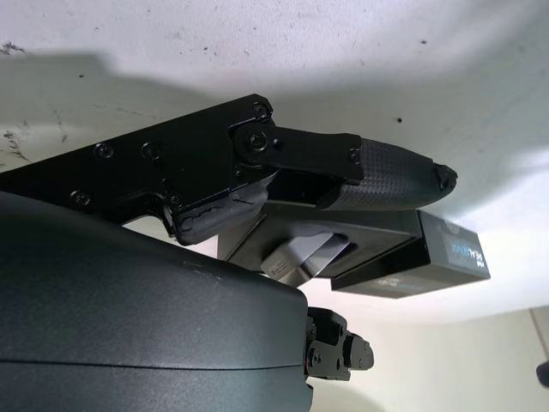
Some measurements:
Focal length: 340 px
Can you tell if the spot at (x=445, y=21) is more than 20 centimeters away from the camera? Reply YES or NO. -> NO
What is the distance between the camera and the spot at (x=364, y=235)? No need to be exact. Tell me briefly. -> About 17 centimeters.
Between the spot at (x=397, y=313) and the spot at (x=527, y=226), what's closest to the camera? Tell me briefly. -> The spot at (x=527, y=226) is closest.
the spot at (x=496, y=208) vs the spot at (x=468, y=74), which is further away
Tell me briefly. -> My answer is the spot at (x=496, y=208).
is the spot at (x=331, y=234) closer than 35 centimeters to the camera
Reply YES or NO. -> YES
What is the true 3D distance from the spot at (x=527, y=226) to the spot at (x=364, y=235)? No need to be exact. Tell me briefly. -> My estimate is 20 centimeters.
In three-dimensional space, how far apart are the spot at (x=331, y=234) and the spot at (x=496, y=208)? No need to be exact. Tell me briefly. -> About 16 centimeters apart.
